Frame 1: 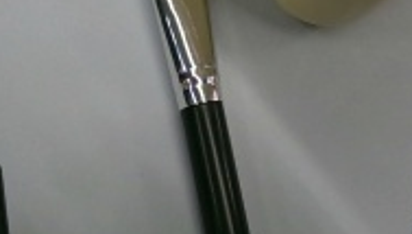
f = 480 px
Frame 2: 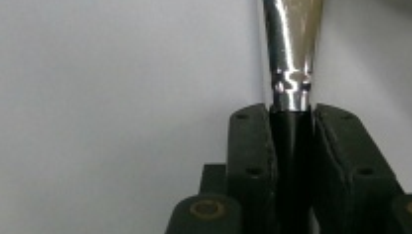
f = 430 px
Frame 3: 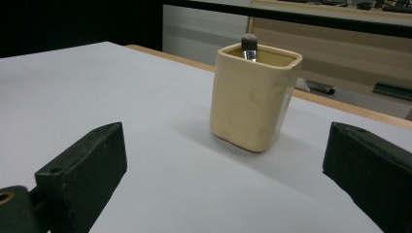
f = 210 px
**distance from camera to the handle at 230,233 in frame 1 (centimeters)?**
12.1

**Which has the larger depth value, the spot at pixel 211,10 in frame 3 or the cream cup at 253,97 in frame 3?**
spot at pixel 211,10 in frame 3

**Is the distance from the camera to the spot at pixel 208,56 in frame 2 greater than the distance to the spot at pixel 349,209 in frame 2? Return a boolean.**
true

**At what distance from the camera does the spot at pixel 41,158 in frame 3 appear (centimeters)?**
21.8

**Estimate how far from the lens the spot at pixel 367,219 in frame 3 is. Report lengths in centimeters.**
18.3

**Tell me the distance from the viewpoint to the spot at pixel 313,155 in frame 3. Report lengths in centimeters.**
25.5

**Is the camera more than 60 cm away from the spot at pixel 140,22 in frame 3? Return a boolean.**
true

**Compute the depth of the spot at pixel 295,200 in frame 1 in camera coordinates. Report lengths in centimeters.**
13.2

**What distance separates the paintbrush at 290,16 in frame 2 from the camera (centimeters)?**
8.8

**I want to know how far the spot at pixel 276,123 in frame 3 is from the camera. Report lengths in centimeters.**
23.4

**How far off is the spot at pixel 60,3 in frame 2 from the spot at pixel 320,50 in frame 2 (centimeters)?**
6.8

